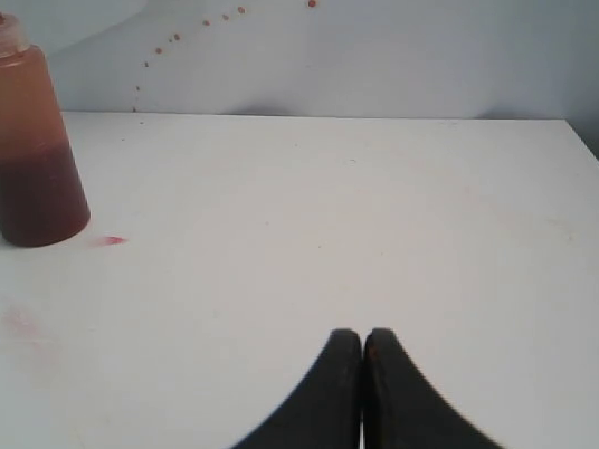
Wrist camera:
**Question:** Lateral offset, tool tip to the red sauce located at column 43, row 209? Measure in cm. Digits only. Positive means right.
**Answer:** -25

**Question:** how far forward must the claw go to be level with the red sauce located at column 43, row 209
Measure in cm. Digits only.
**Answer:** 33

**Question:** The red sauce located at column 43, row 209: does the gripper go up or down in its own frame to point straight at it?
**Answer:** down

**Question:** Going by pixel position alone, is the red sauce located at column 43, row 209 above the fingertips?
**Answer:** yes

